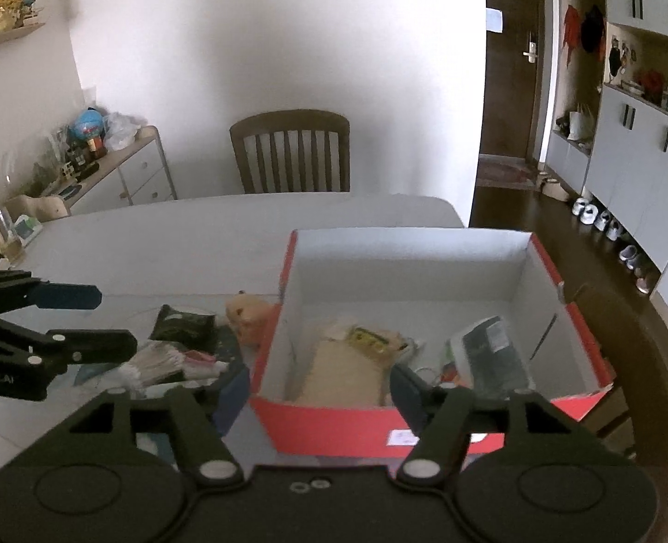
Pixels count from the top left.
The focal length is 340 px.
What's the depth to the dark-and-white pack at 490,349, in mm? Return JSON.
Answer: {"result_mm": 294}
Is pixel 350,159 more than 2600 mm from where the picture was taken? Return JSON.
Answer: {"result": false}
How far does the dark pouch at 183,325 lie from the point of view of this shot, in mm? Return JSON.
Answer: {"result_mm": 379}
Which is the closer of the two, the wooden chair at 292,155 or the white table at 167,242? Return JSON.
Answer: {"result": "white table"}
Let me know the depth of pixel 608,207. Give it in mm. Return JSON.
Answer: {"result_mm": 1733}
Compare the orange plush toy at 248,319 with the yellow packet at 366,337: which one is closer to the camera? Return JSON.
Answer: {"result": "yellow packet"}
